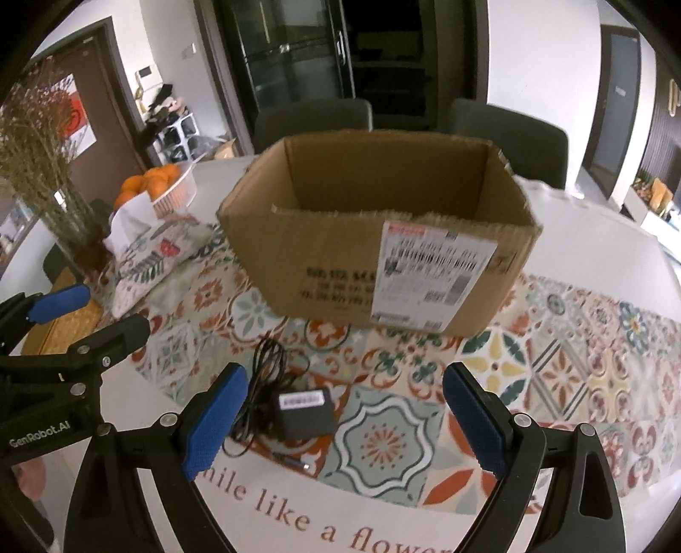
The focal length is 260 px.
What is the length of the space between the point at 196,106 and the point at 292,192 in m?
1.860

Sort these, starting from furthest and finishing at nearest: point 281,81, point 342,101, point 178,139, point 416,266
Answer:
point 178,139 > point 281,81 > point 342,101 > point 416,266

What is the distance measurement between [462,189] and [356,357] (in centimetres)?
22.0

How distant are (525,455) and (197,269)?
44.5 cm

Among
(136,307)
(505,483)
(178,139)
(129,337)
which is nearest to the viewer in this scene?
(505,483)

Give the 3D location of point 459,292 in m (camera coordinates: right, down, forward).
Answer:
(0.090, -0.001, 0.192)

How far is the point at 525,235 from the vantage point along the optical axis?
0.434 feet

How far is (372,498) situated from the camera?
6.90 inches

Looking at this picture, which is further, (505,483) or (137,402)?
(137,402)

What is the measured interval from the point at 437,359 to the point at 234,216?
8.85 inches

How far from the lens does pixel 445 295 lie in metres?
0.199

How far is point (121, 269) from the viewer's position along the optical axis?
0.315m

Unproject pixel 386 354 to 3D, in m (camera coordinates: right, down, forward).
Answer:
(0.042, 0.062, 0.258)

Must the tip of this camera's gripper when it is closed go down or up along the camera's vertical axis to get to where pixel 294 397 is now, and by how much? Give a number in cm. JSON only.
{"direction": "down", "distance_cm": 5.0}

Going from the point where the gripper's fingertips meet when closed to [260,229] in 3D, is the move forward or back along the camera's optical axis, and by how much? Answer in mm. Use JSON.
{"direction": "forward", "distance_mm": 52}

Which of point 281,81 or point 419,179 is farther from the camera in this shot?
point 281,81

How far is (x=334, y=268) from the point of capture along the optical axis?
0.202 meters

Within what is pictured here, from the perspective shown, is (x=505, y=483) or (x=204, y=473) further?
(x=204, y=473)

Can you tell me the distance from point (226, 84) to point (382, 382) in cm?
188.5

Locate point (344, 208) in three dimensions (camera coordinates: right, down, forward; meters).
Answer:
(0.001, -0.109, 0.327)

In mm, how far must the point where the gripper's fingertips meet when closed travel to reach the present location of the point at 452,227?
100

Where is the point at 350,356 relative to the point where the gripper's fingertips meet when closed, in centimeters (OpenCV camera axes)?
(0.6, 2.8, 13.3)

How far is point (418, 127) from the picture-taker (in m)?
1.365

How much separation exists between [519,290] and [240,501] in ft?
1.292

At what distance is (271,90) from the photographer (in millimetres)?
1254

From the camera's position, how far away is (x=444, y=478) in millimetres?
176

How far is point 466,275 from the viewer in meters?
0.175
